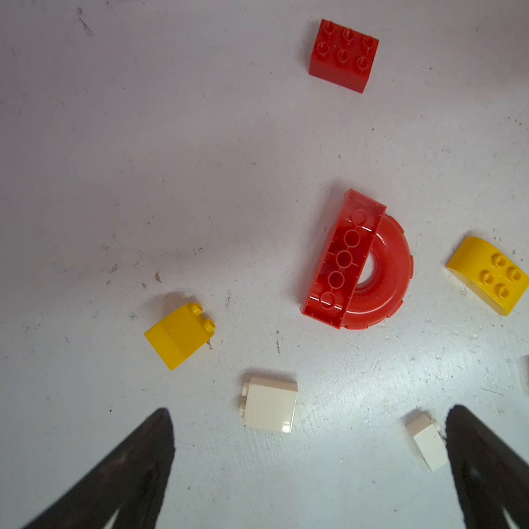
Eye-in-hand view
Q1. If a caption for this image read 'the yellow brick near 490,274 is on the left, the white lego near 266,410 is on the right', would the caption contain an error?
A1. yes

Q2. If this photo were rotated 90 degrees clockwise, would the white lego near 266,410 be above or below the yellow brick near 490,274?
A2. above

Q3. If the image is covered over from the bottom upward, is the yellow brick near 490,274 hidden before the white lego near 266,410?
A3. no

